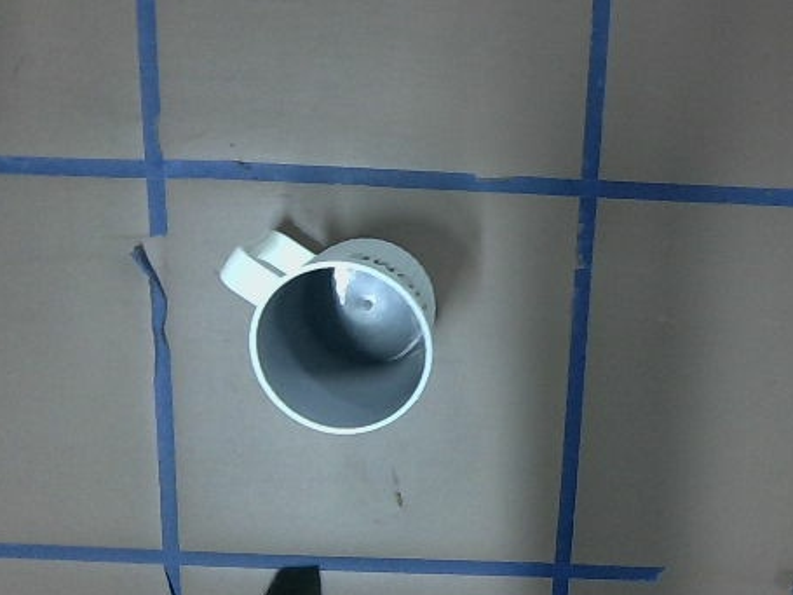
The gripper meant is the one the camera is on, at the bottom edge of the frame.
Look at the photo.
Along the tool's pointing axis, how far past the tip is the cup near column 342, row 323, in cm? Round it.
30 cm

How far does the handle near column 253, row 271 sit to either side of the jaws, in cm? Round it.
left by 13 cm

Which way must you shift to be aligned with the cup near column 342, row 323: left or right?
left

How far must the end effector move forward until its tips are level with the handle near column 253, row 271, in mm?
219 mm

